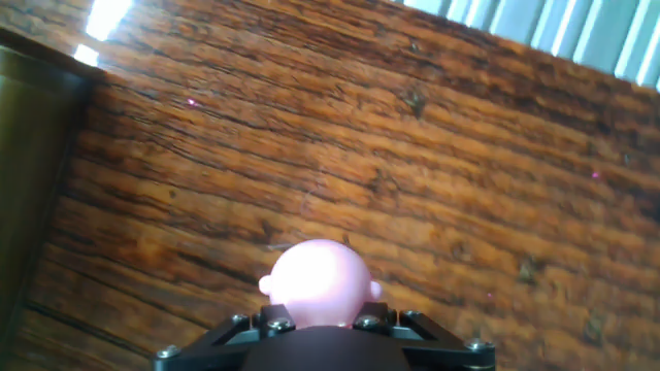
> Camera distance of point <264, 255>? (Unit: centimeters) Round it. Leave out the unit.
41
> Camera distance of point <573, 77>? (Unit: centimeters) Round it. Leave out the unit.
41
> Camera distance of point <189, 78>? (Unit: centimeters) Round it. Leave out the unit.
41
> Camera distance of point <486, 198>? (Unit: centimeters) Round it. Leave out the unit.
41
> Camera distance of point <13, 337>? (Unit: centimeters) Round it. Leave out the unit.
41
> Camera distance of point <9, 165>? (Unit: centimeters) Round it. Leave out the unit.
39
